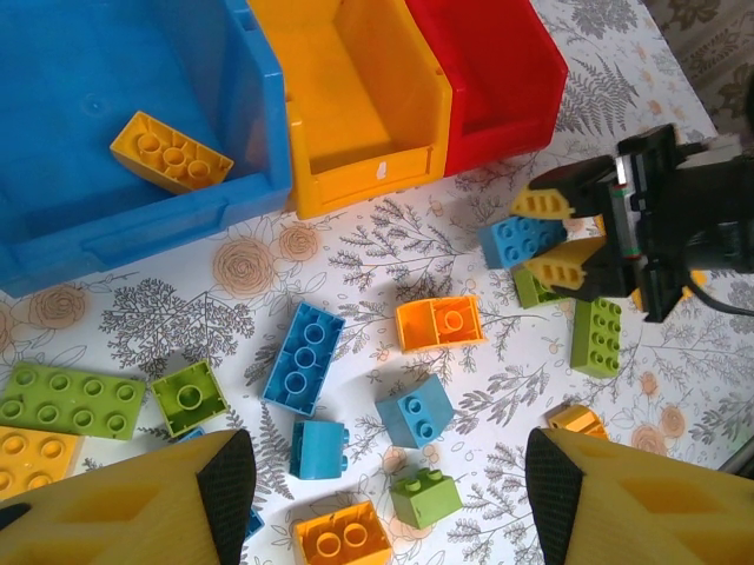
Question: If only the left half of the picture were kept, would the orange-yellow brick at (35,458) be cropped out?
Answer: no

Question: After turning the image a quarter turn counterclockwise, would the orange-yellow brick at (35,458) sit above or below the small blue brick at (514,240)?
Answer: below

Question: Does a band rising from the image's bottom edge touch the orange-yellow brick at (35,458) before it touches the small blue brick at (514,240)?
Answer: yes

